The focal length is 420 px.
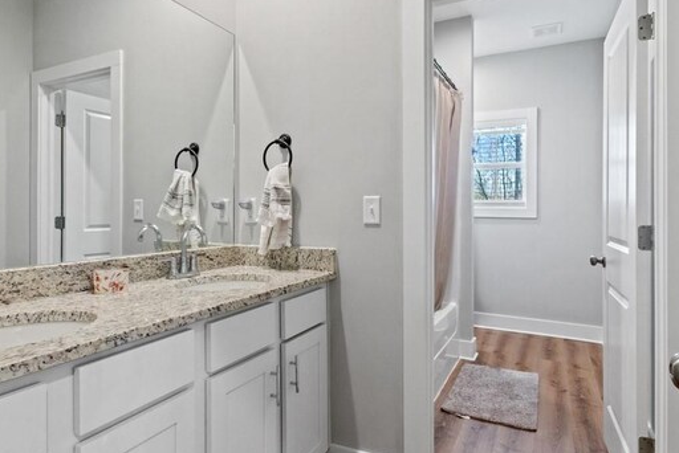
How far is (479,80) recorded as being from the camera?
161 inches

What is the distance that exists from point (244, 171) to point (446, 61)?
6.93 feet

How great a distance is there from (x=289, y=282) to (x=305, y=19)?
3.89 feet

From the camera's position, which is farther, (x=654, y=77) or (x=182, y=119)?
(x=182, y=119)

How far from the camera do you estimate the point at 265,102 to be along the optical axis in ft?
6.55

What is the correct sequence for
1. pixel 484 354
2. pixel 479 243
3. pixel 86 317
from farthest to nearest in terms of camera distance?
1. pixel 479 243
2. pixel 484 354
3. pixel 86 317

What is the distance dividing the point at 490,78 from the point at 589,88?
844 mm

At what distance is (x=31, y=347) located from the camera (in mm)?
842

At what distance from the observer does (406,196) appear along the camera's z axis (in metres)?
1.67

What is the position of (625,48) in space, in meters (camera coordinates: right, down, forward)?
(1.13, -0.71, 1.67)

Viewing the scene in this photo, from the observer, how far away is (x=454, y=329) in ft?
10.4

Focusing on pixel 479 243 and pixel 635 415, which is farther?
pixel 479 243

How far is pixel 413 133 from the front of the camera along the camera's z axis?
164 centimetres

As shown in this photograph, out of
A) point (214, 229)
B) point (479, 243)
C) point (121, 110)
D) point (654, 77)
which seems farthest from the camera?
point (479, 243)

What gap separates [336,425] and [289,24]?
1.82 m

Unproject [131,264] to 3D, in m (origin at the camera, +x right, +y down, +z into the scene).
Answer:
(-0.81, 0.15, 1.64)

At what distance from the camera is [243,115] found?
2.06m

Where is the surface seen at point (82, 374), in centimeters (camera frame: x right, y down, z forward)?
(-54, 31, 88)

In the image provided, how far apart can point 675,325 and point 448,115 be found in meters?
2.11

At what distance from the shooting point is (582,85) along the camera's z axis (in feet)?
11.9

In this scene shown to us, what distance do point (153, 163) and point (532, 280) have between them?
11.1 feet

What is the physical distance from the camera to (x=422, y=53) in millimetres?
1616

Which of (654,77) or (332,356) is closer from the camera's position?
(654,77)
